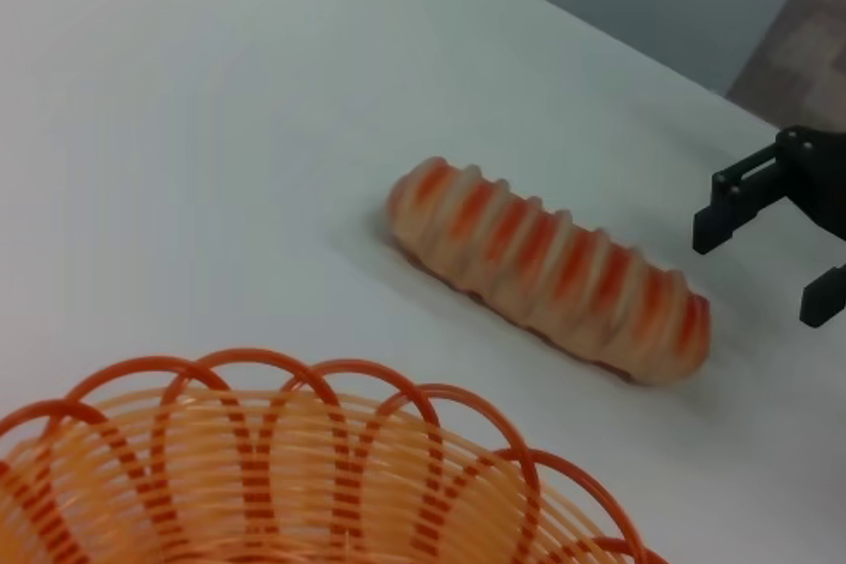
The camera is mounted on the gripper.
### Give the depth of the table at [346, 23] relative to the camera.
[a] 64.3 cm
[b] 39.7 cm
a

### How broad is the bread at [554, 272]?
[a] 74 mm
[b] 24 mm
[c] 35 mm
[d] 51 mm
d

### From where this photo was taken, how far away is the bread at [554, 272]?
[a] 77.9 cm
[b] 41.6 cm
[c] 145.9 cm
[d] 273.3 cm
b

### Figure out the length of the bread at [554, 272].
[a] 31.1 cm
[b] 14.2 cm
b

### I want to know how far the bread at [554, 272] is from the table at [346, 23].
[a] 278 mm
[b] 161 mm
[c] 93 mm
a

